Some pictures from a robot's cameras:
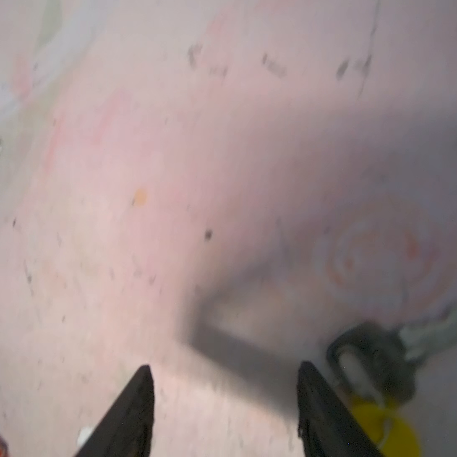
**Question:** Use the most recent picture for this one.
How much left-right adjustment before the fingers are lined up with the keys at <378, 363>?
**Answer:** right 51 mm

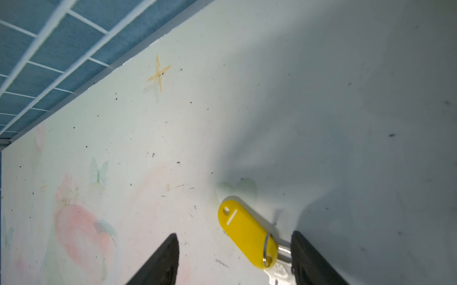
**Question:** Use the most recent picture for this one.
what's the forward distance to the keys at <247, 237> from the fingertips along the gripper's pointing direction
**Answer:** 11 mm

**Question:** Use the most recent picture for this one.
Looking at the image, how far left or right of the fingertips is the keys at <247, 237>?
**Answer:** right 11 mm

